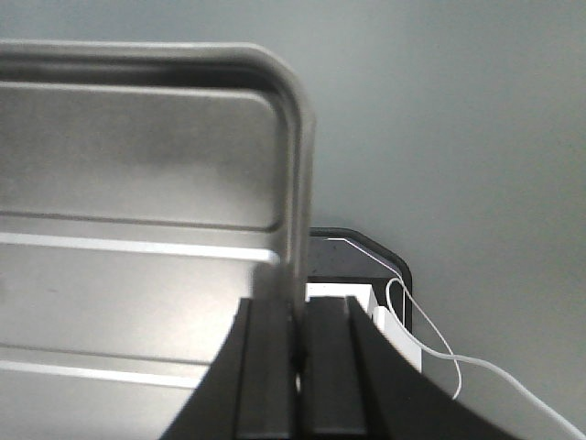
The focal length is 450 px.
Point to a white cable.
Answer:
(430, 352)

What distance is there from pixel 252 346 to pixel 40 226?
0.103 meters

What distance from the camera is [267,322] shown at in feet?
0.354

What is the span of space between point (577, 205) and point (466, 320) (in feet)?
1.161

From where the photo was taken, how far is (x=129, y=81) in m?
0.139

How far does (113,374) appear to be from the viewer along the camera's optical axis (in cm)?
17.2

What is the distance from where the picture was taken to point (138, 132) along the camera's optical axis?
147 mm

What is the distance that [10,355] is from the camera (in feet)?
0.570

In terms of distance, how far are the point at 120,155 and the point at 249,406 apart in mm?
100

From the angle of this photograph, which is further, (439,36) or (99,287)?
(439,36)

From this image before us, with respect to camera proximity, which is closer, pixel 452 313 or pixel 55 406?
pixel 55 406

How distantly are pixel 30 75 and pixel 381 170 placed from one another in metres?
0.841

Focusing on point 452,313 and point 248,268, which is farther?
point 452,313

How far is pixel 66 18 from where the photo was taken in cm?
167.3

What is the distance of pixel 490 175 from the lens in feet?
2.942

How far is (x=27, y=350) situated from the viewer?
174 millimetres

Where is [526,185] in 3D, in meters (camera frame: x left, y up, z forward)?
(-0.473, 0.038, 0.922)

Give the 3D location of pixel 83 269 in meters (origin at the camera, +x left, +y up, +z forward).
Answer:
(0.076, -0.023, 0.163)
